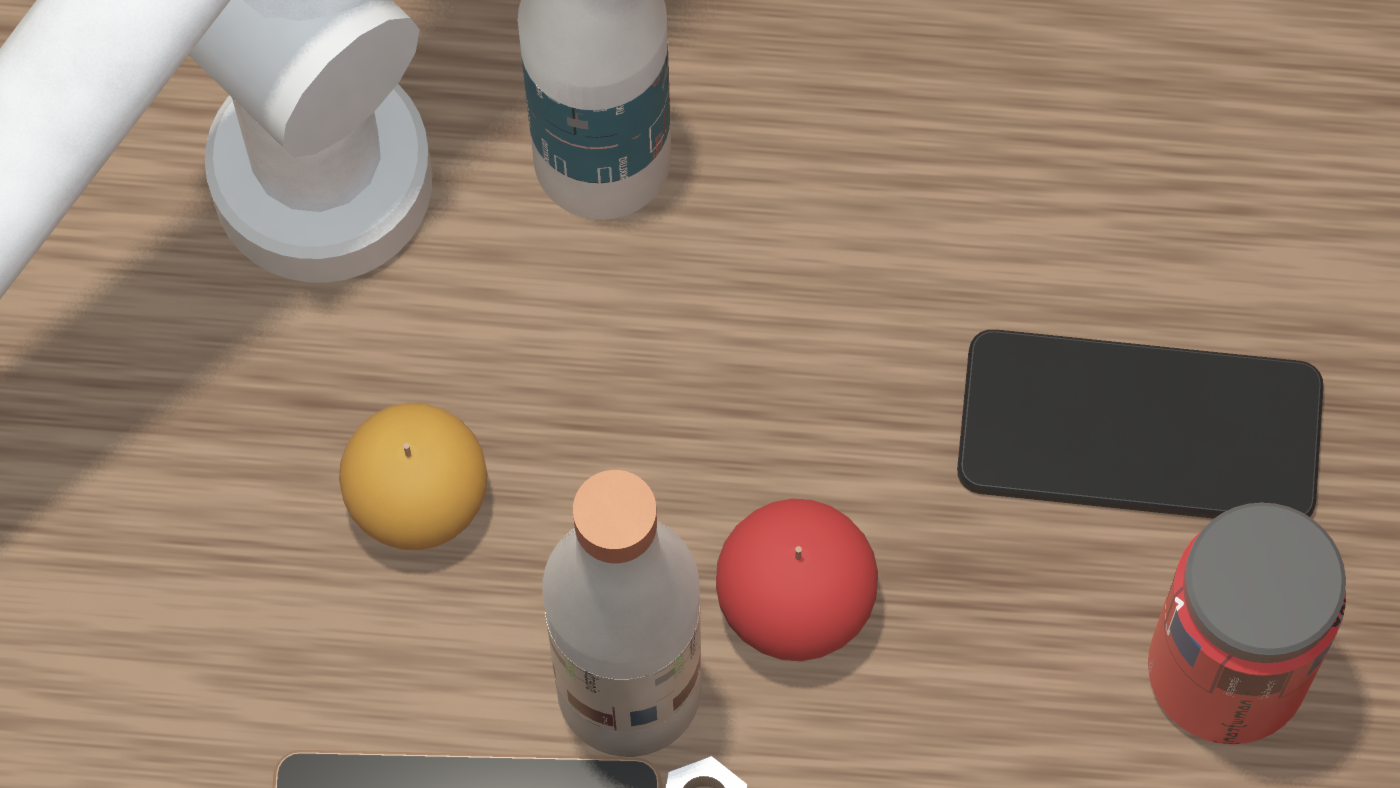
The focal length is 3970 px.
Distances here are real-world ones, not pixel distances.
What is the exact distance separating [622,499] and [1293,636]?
0.901 feet

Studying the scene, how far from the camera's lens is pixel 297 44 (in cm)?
153.1

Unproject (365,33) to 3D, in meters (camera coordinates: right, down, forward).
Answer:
(-0.129, -0.139, 1.533)

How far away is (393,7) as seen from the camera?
155.3 centimetres

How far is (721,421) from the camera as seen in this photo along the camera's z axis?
168.4cm

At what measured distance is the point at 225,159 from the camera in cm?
168.9

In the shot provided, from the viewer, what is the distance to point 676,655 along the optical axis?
5.005 feet

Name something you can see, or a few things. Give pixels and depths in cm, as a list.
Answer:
- bottle [623,620]: 148.4 cm
- phone [1138,425]: 167.4 cm

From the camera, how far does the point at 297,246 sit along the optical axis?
167.5 cm

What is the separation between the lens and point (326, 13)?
1.532 meters

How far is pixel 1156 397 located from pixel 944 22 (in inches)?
7.81

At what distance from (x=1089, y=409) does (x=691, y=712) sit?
21.4cm

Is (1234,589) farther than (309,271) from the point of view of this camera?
No

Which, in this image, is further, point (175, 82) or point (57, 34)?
point (175, 82)

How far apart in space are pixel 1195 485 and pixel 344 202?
37.7cm

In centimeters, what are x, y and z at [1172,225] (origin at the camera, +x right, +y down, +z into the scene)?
(20.4, -7.3, 171.4)

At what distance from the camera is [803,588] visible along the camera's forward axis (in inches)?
62.83
